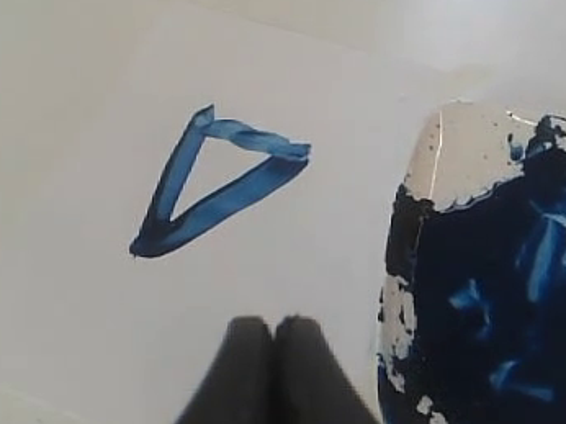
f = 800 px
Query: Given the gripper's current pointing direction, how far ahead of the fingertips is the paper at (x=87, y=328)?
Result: 26.6 centimetres
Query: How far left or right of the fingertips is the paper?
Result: left 9.2 centimetres
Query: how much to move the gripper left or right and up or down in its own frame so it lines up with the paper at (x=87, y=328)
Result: left 9.2 centimetres; down 15.9 centimetres
